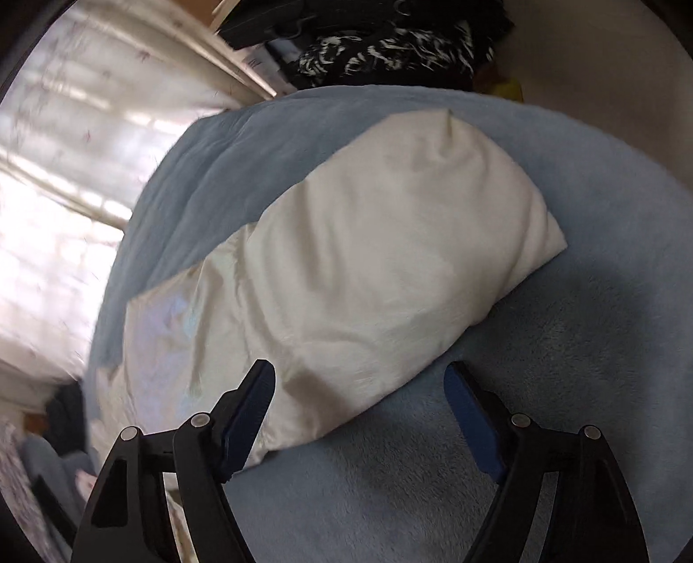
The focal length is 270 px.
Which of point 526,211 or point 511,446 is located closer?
point 511,446

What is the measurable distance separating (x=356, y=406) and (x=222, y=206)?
0.26 m

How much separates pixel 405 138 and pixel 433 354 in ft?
0.37

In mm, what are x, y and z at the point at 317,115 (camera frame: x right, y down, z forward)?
(-30, -173, 248)

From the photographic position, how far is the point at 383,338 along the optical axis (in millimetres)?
128

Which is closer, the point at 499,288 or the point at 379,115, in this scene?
the point at 499,288

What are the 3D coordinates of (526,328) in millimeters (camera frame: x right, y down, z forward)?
(91, 23, 115)

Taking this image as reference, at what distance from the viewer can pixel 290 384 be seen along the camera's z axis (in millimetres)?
148

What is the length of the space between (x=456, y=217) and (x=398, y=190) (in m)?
0.03

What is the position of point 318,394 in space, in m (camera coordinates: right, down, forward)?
(-0.016, 0.064, 0.146)

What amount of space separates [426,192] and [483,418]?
0.10 metres

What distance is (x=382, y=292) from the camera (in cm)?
12.7

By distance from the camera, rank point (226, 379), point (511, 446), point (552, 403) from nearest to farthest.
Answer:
point (511, 446) < point (552, 403) < point (226, 379)

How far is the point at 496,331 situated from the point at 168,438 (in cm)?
14.9

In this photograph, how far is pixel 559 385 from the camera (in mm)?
97

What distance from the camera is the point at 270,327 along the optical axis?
17.0 centimetres

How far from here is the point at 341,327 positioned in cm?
13.8

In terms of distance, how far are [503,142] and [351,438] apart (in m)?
0.21

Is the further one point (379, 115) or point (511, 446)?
point (379, 115)

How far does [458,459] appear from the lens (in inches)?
4.31

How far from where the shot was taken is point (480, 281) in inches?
4.23

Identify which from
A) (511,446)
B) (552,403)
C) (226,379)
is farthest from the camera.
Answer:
(226,379)

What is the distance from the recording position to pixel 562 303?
108 millimetres
